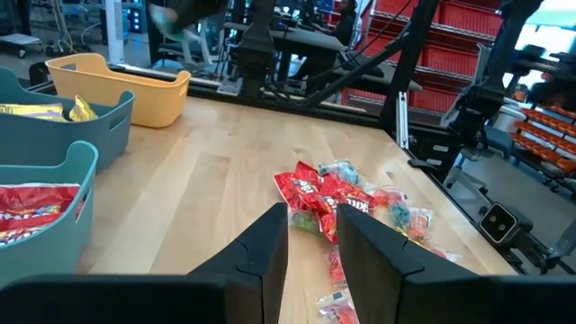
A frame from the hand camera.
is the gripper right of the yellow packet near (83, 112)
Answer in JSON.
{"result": true}
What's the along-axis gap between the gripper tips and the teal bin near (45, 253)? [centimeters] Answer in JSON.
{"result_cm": 5.7}
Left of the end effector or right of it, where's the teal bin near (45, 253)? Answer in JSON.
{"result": "left"}
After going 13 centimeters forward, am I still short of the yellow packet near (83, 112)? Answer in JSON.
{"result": true}
